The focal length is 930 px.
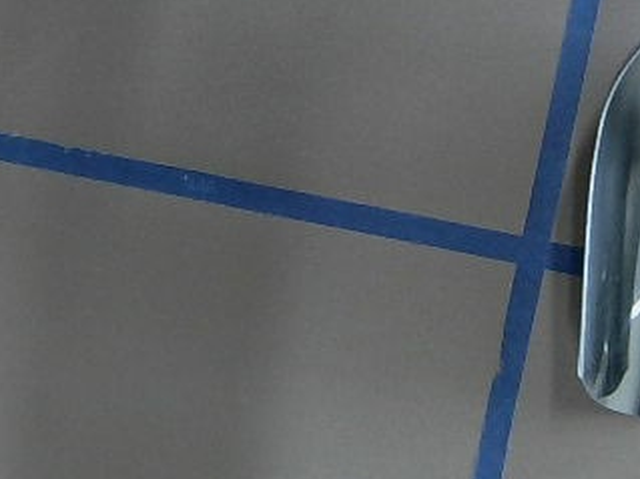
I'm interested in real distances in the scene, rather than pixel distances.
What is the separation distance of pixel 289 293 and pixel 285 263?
0.011 meters

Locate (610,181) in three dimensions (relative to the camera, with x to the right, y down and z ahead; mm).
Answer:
(95, -19, 302)

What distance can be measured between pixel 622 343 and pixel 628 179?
0.183 ft

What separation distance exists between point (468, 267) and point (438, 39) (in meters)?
0.082

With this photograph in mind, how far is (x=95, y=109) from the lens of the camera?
0.328 meters

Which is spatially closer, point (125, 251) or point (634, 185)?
point (634, 185)

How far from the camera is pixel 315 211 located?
1.077 feet

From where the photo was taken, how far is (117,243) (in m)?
0.330

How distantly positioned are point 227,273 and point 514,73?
0.406ft

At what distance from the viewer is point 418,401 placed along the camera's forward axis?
330 mm

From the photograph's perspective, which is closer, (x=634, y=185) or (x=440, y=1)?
(x=634, y=185)

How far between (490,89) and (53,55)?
0.509ft

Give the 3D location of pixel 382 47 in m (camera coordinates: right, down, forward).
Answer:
(0.022, -0.068, 0.325)

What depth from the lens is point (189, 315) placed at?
1.085 ft

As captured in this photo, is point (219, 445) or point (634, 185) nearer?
point (634, 185)

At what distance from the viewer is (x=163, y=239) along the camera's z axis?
33.0cm

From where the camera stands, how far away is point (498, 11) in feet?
1.061

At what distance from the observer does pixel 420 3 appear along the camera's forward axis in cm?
32.4

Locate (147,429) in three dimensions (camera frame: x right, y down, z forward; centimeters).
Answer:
(-6.1, 6.7, 33.3)

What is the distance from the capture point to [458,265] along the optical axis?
0.328 meters

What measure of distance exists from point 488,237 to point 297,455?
0.337ft
